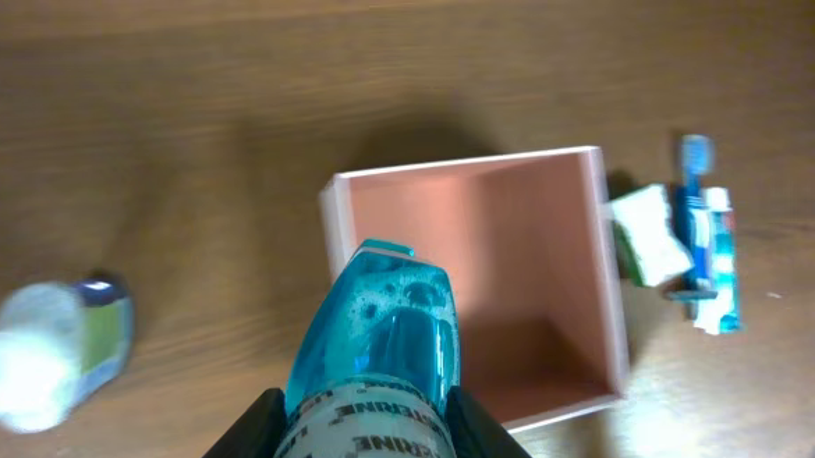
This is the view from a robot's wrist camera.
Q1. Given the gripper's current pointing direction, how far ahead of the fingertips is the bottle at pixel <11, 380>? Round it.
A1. 9 cm

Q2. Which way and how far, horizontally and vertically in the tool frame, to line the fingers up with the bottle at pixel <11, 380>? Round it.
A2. 17 cm left; 7 cm down

